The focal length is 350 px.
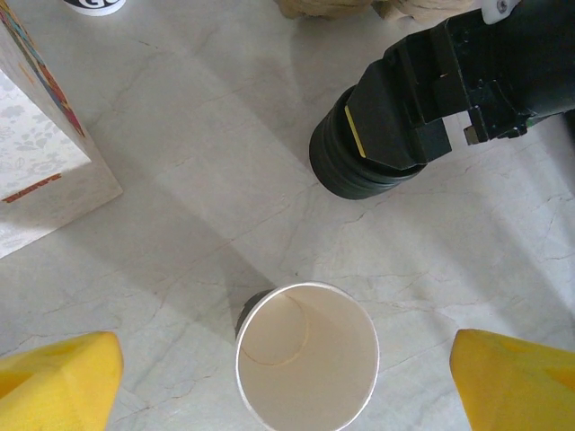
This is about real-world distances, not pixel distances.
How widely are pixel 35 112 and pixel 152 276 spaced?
0.585ft

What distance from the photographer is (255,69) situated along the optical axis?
337 millimetres

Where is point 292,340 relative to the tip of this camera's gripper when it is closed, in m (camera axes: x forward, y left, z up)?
(0.212, -0.008, -0.072)

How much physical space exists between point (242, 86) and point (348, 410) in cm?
27.9

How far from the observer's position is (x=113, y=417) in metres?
0.269

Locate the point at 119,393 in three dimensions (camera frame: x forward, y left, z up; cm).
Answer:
(27.2, 12.7, -13.8)

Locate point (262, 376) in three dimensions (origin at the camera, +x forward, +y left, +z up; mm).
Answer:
(273, 15, -125)

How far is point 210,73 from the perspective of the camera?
0.325 m

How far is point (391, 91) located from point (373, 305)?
8.34 inches

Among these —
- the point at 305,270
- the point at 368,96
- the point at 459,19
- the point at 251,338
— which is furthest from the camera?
the point at 305,270

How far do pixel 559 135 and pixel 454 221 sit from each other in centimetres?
19.3

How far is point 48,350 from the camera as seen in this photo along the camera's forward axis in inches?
3.13

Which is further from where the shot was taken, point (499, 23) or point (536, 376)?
point (499, 23)

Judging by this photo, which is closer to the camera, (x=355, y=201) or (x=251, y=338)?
(x=251, y=338)

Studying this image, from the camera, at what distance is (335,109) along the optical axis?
28.0 cm

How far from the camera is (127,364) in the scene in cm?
27.6

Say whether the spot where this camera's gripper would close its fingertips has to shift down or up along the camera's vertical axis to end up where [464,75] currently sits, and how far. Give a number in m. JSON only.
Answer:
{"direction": "up", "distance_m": 0.101}

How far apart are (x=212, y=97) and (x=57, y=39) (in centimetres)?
13.6

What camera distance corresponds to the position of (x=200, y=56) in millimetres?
325

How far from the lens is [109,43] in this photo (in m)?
0.306

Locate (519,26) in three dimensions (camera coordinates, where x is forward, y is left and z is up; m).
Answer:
(0.157, -0.107, 0.086)

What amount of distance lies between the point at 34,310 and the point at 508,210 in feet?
1.519

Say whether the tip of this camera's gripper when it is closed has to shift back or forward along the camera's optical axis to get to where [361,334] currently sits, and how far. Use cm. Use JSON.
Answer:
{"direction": "forward", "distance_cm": 13.1}

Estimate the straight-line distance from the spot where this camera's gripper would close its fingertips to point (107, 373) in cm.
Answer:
4.5

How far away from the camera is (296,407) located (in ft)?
0.724

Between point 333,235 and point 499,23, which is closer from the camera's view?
point 499,23

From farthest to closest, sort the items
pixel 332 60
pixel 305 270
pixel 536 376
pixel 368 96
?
pixel 332 60, pixel 305 270, pixel 368 96, pixel 536 376
